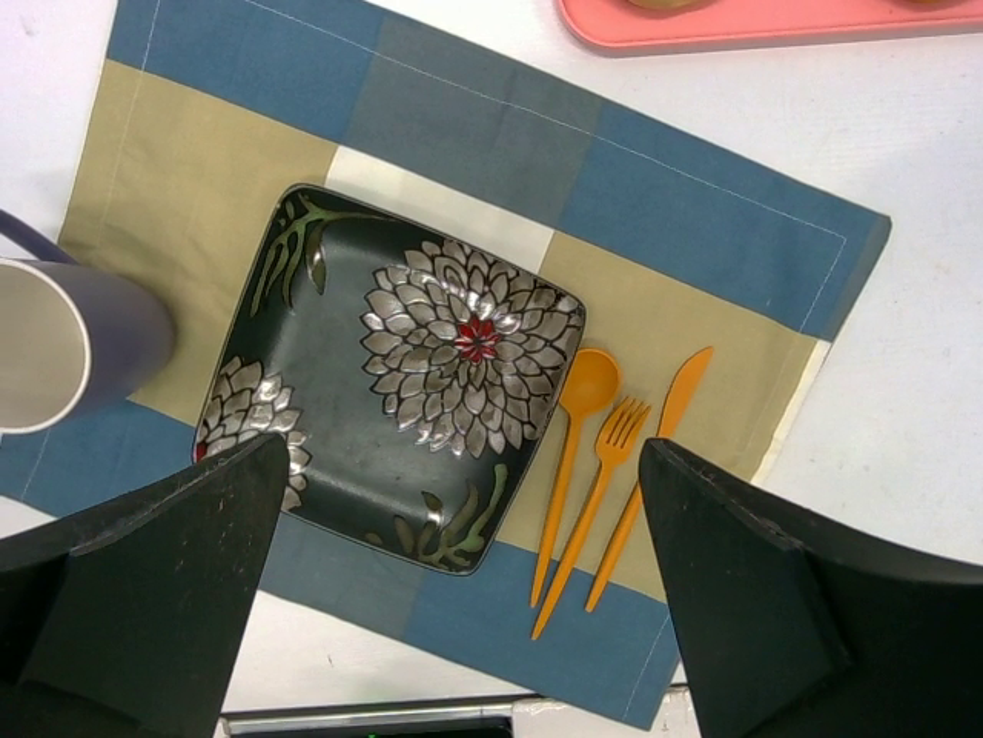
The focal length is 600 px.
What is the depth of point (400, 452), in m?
0.377
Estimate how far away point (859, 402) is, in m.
0.376
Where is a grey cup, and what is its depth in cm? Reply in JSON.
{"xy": [69, 346], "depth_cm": 35.4}
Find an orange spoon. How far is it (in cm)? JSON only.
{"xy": [581, 415], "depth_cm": 37.4}
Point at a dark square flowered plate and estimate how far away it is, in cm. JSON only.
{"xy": [407, 377], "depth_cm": 37.0}
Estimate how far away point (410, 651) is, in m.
0.408
